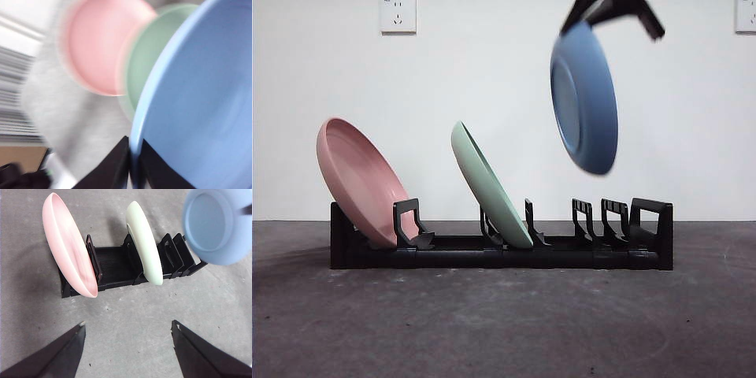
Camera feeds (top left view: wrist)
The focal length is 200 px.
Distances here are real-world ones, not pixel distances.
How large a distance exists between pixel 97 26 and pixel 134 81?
18.5cm

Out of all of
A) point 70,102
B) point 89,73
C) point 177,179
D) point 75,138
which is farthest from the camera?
point 70,102

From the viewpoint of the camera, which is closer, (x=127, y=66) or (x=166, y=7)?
(x=127, y=66)

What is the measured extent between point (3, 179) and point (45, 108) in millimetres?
254

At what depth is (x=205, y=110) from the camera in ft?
0.550

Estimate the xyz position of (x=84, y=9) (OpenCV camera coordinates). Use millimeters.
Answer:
(-79, -165, 400)

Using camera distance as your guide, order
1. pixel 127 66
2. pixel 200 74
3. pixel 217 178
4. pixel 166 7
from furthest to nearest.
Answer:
pixel 166 7 → pixel 127 66 → pixel 217 178 → pixel 200 74

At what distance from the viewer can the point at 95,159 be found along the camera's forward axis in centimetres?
51.4

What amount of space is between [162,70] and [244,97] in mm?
132

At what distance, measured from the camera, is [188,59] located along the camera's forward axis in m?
0.129

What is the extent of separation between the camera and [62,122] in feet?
2.050

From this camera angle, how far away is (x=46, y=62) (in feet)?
2.424

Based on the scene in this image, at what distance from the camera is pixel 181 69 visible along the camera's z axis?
0.430 feet

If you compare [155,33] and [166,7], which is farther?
[166,7]

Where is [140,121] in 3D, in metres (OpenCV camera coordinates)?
(0.007, 0.012, 0.093)

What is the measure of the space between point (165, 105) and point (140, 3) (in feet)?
0.997

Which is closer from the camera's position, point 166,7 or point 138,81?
point 138,81

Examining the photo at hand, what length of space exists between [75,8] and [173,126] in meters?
0.335

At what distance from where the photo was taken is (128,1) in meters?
0.389

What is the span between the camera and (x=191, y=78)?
0.143 m

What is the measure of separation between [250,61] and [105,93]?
28.2 cm

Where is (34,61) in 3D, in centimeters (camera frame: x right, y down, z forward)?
(-35.0, -12.5, 79.4)

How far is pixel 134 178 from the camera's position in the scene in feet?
0.323
